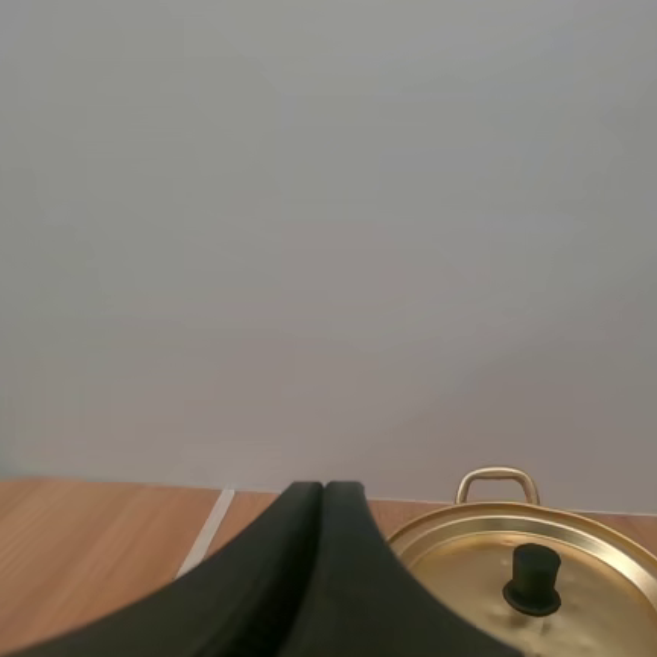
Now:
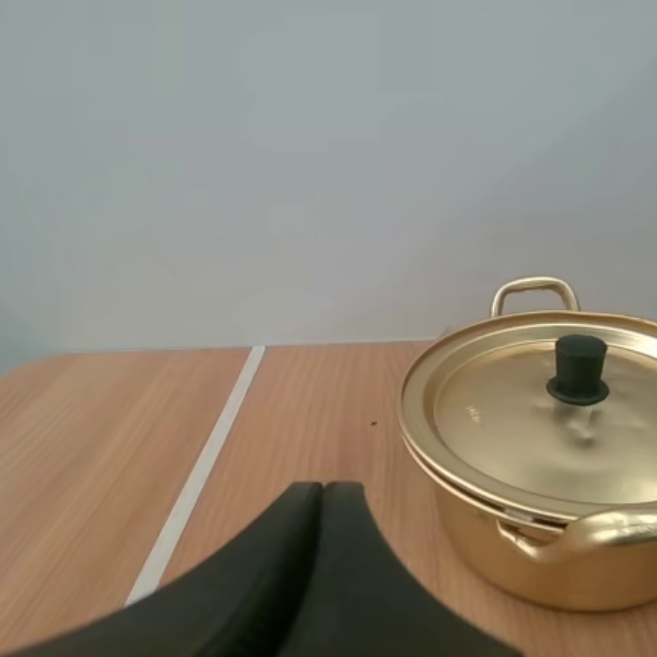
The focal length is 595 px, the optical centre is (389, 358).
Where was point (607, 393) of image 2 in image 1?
[559, 604]
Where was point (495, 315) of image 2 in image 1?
[460, 501]
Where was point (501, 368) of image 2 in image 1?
[462, 561]
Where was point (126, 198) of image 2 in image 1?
[125, 340]
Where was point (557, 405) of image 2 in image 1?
[511, 613]
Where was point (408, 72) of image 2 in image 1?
[401, 265]
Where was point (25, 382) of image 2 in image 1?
out of view
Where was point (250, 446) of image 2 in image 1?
hidden
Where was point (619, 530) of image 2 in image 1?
out of view
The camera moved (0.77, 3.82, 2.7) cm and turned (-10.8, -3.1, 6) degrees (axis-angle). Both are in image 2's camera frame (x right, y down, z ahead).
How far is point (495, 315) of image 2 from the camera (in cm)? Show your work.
Match in image 1: (460, 501)
Lens distortion: small
Without the rotation = (460, 501) rotated by (10.8, 3.1, -6) degrees = (499, 377)
Parallax in y = 377 - 315 = 62 px
Pixels from centre = 377 - 358 = 19 px
Depth = (focal length · move down - pixels from centre · move ahead) / parallax = (595 · 3.82 - 19 · 2.7) / 62 = (2272.9 - 51.3) / 62 = 2221.6 / 62 = 35.8 cm
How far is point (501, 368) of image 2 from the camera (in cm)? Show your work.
Match in image 1: (462, 561)
Lens distortion: small
Without the rotation = (462, 561) rotated by (10.8, 3.1, -6) degrees = (506, 433)
Parallax in y = 433 - 368 = 65 px
Pixels from centre = 433 - 358 = 75 px
Depth = (focal length · move down - pixels from centre · move ahead) / parallax = (595 · 3.82 - 75 · 2.7) / 65 = (2272.9 - 202.5) / 65 = 2070.4 / 65 = 31.9 cm
